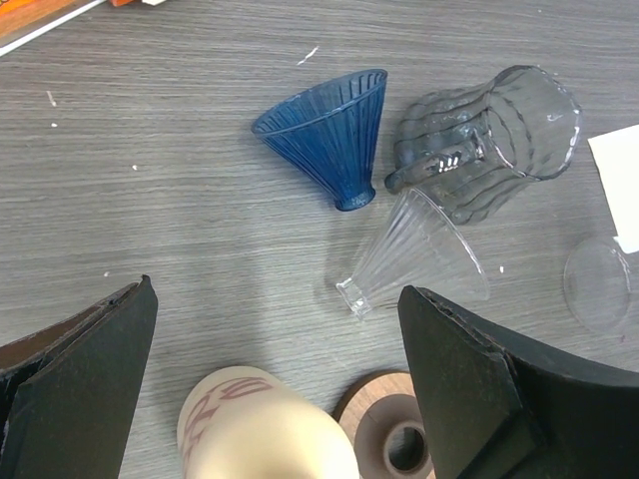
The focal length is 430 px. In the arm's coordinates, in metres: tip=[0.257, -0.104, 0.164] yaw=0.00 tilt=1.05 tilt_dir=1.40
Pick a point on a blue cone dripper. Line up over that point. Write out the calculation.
Blue cone dripper: pixel (319, 129)
Going straight down, the gripper lands at: (216, 300)
Gap right in the picture ≈ 0.050 m
Gap up in the picture ≈ 0.102 m
Picture right, in the arm's axes = (cos(yaw), sin(yaw)) = (cos(0.00), sin(0.00)) = (1.000, 0.000)
Picture up, in the arm's axes = (-sin(yaw), cos(yaw)) = (0.000, 1.000)
Move = gap right · picture right + gap up · picture up = 0.050 · (1.000, 0.000) + 0.102 · (0.000, 1.000) = (0.050, 0.102) m
New position = tip + move = (0.257, -0.104) + (0.050, 0.102) = (0.307, -0.002) m
Distance to move = √(0.050² + 0.102²) = 0.114 m
Lined up already (within 0.02 m)? 0.114 ≥ 0.02, so no
